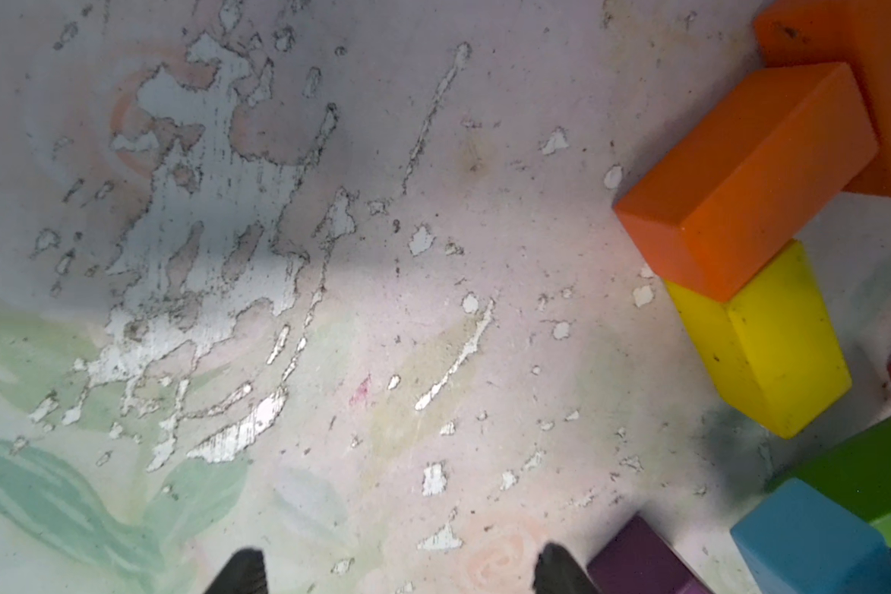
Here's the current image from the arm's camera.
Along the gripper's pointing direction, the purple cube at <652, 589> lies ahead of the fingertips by 1.7 inches.
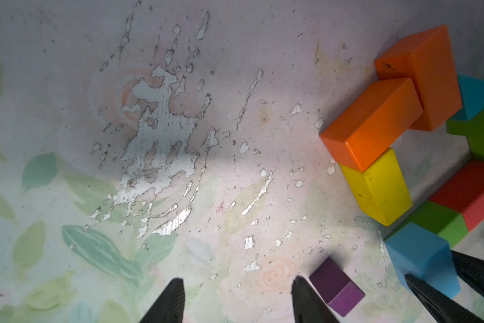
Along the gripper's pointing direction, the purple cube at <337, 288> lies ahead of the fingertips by 1.8 inches.
